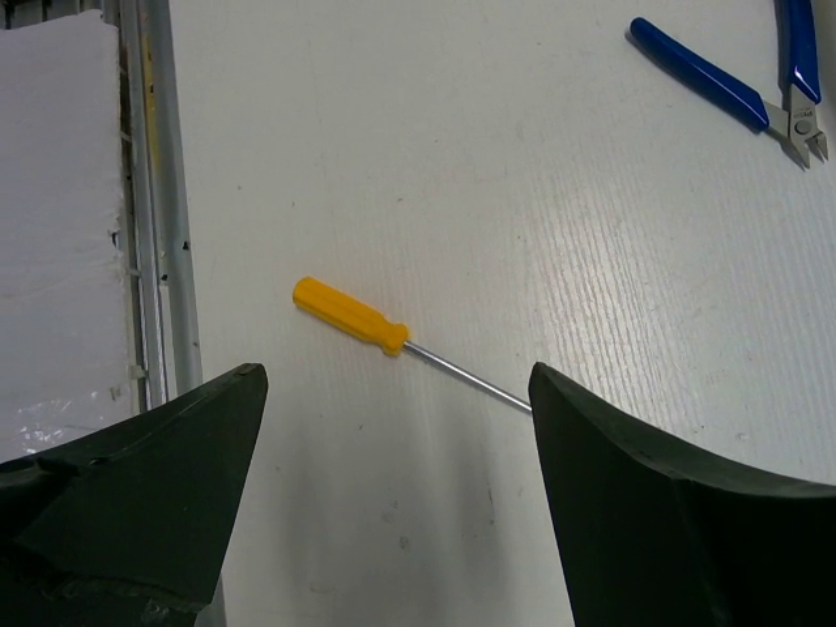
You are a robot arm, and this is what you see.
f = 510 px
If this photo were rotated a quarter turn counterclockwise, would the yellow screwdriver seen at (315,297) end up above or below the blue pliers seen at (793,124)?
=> below
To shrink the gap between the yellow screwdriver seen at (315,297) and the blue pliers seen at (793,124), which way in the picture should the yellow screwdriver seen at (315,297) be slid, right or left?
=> right
